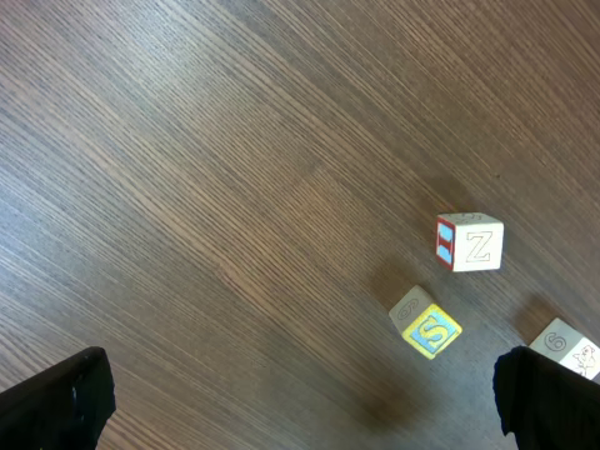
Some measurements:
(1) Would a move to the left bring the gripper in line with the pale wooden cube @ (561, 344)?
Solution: no
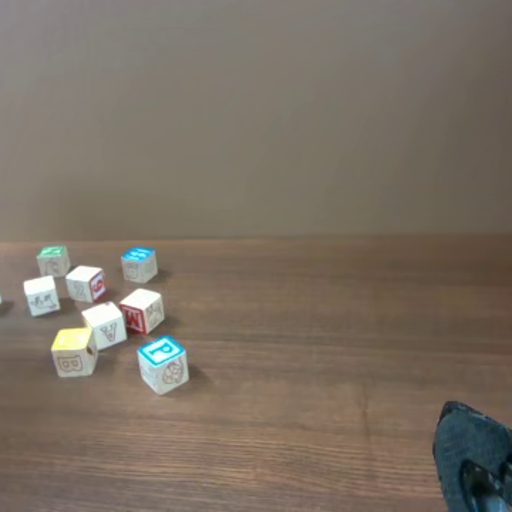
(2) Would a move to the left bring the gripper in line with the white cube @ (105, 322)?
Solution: yes
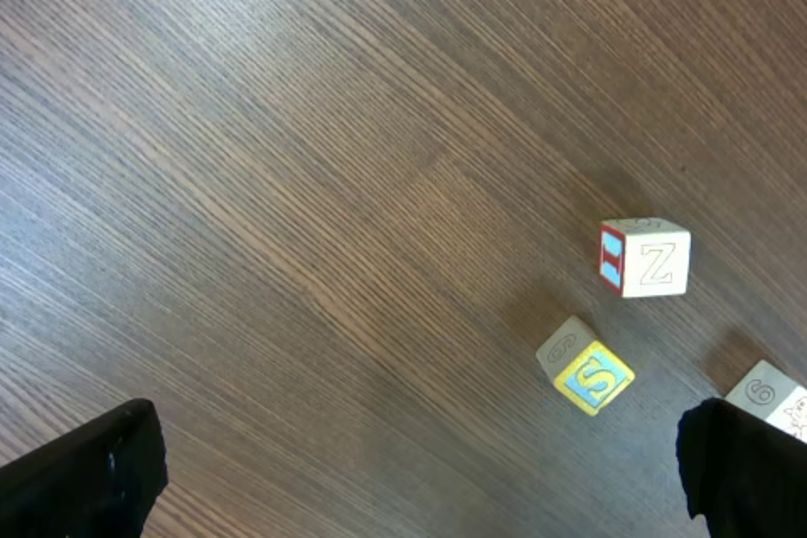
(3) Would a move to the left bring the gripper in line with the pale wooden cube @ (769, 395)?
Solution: no
